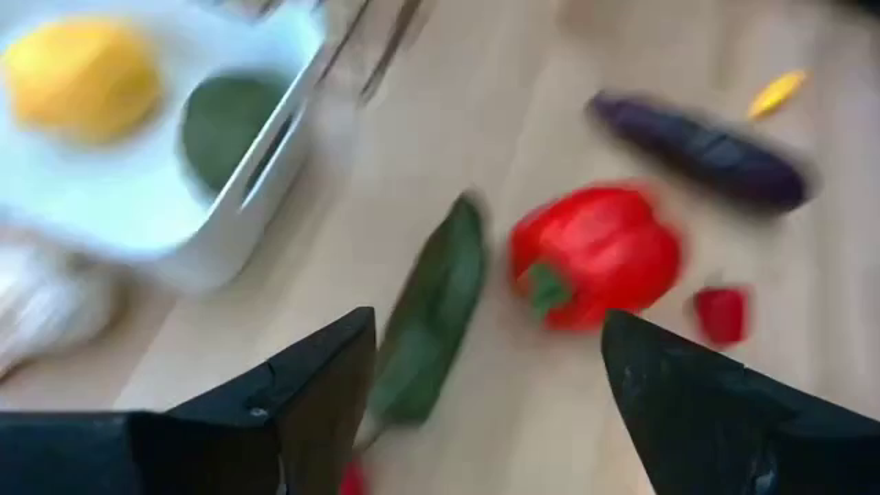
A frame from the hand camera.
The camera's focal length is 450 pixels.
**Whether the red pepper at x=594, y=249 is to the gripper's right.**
Yes.

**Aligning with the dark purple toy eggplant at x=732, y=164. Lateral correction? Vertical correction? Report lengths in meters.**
Right by 0.184 meters, up by 0.009 meters.

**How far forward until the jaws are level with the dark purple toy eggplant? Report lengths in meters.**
0.205 meters.

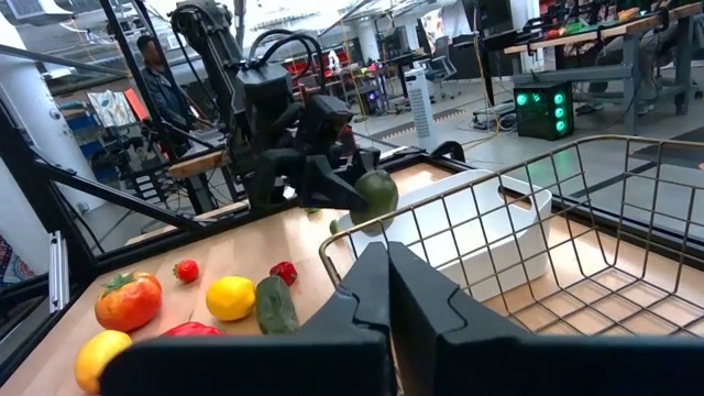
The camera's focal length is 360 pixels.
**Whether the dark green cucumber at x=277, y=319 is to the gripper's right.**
No.

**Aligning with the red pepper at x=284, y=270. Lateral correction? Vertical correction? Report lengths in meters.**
Left by 0.099 meters, down by 0.198 meters.

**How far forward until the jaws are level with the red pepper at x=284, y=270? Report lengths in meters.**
0.309 meters.

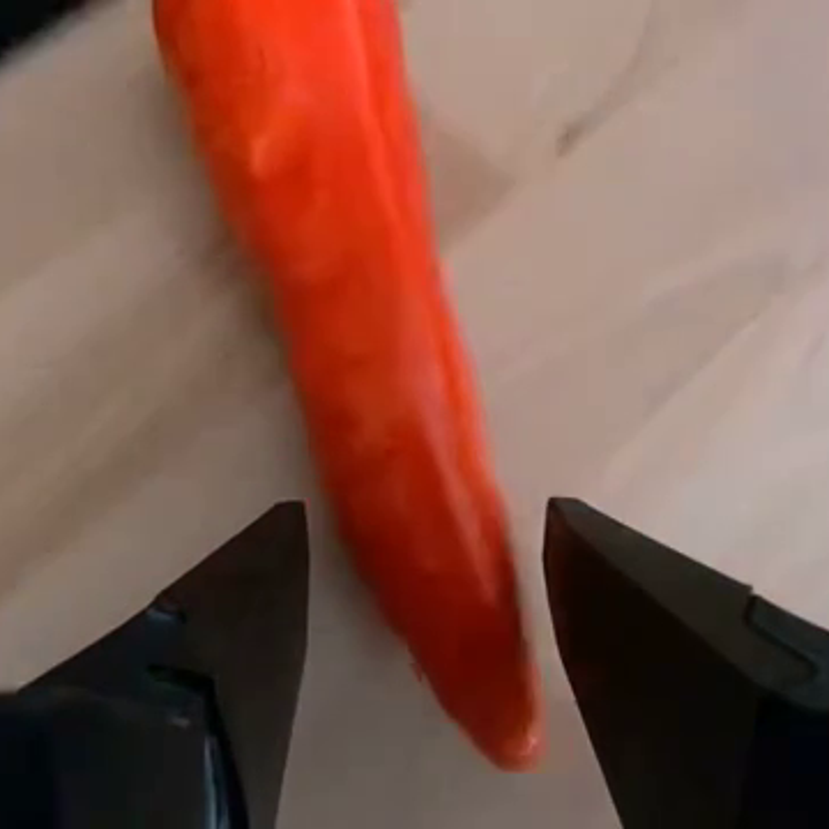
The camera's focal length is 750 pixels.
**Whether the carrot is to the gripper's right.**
No.

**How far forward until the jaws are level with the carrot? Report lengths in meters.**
0.027 meters.

